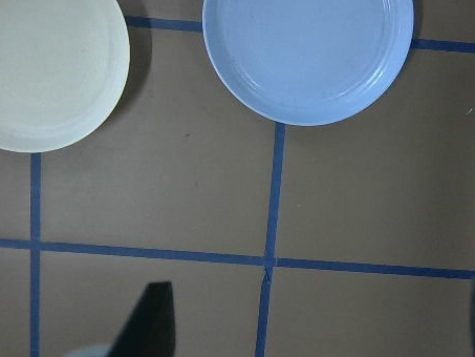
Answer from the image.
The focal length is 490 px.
### What's the distance from the claw tips to the blue plate seen at 309,17? I need it in cm. Leave out the unit.
35.8

